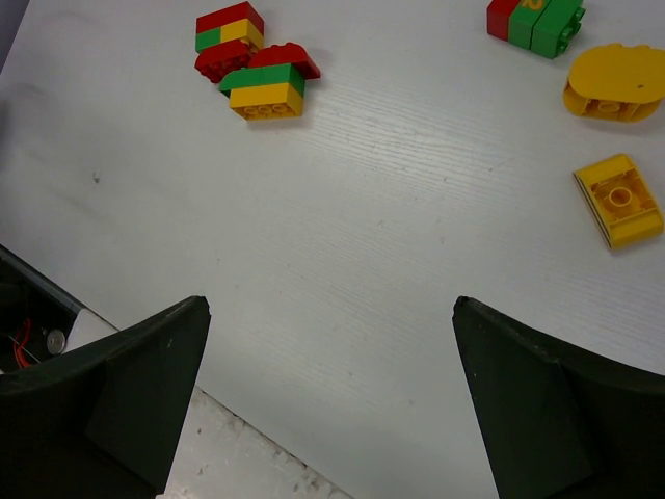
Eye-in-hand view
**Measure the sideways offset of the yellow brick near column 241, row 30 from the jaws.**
left 0.089 m

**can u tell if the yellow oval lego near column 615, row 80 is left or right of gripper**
right

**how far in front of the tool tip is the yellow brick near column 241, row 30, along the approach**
0.342 m

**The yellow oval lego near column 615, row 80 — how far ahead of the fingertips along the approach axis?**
0.183 m

